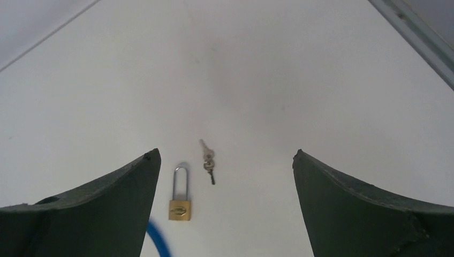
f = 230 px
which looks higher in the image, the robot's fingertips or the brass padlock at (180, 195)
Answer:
The robot's fingertips are higher in the image.
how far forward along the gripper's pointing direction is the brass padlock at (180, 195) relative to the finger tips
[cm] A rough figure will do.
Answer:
Roughly 5 cm.
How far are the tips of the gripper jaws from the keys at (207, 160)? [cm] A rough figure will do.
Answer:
My estimate: 18 cm.
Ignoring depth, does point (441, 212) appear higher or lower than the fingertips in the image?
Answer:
In the image, point (441, 212) appears lower than the fingertips.
